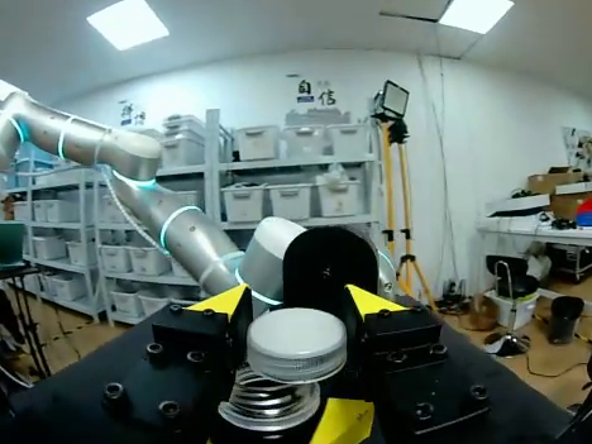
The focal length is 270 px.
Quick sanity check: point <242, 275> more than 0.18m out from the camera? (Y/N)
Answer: Y
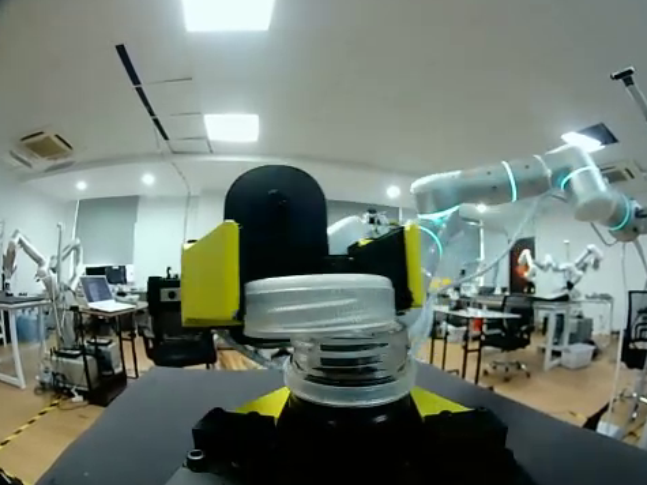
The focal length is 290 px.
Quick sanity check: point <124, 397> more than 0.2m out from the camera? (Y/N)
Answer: Y
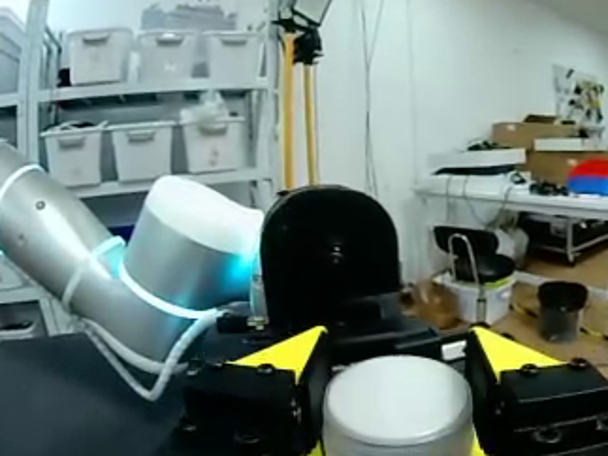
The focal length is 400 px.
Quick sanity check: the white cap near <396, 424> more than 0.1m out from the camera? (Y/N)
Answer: N
